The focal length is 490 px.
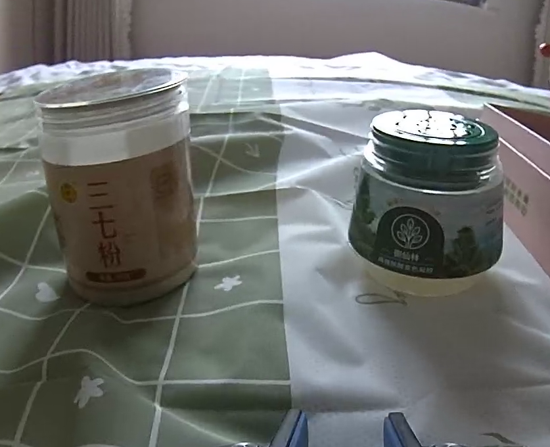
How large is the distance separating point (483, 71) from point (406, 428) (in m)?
2.197

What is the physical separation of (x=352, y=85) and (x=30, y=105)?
1.725 feet

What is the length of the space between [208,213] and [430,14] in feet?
6.549

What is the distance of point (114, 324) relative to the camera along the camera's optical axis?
208 millimetres

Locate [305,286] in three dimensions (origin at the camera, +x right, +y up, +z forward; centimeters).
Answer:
(1.5, -3.0, 23.3)

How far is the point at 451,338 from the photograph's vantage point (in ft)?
0.653

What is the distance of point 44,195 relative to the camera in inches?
10.93

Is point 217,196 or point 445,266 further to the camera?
point 217,196

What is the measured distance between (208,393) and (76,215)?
0.099 metres

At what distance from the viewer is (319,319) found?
21.0cm

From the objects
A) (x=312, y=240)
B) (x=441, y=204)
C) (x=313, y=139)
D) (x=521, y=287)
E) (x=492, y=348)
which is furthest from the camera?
(x=313, y=139)

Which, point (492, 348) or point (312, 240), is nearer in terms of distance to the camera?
point (492, 348)

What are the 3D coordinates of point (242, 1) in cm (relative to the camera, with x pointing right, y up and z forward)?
(-16.7, 96.9, 198.8)

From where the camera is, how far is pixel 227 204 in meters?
0.321

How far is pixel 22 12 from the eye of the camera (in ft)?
5.996

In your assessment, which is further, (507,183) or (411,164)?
(507,183)

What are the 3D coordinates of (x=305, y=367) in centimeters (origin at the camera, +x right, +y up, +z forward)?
(1.1, -5.5, 18.2)

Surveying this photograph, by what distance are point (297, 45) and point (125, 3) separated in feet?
2.561

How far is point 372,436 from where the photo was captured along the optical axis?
0.151 meters

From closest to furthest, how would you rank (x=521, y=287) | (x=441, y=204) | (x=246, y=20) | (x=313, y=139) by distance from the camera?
(x=441, y=204) < (x=521, y=287) < (x=313, y=139) < (x=246, y=20)

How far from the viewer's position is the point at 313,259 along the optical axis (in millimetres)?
256

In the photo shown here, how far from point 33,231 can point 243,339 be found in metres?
0.151

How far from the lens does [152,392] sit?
0.546ft
